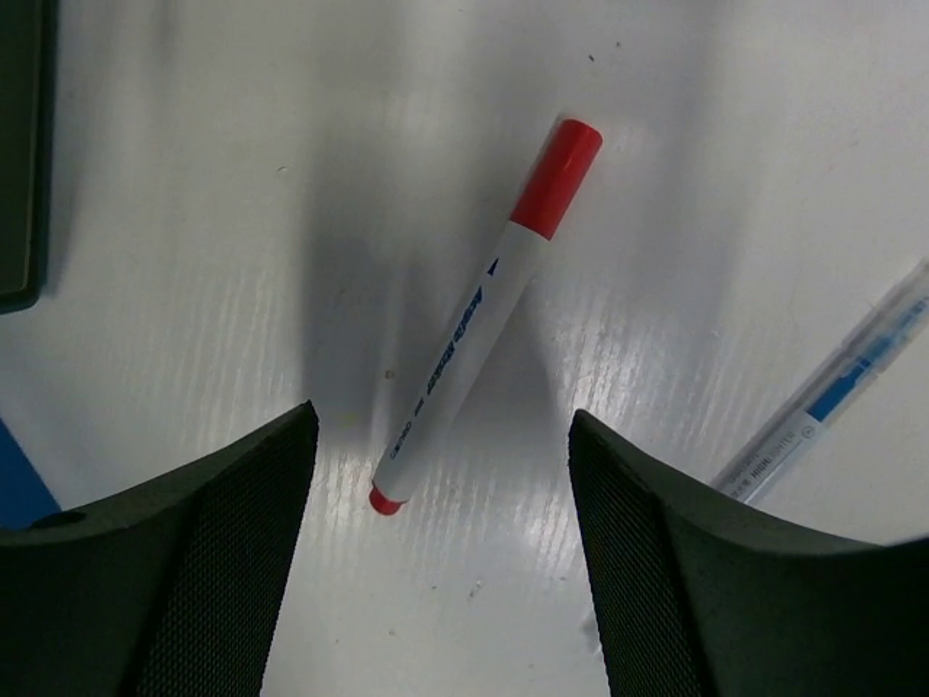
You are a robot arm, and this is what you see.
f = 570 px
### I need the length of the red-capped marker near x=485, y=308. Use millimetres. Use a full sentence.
Measured along its longest side, the red-capped marker near x=485, y=308 is about 124 mm.

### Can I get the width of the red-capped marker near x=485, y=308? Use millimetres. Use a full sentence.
The red-capped marker near x=485, y=308 measures 13 mm across.

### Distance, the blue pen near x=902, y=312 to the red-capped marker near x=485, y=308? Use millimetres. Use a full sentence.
The distance separating the blue pen near x=902, y=312 and the red-capped marker near x=485, y=308 is roughly 123 mm.

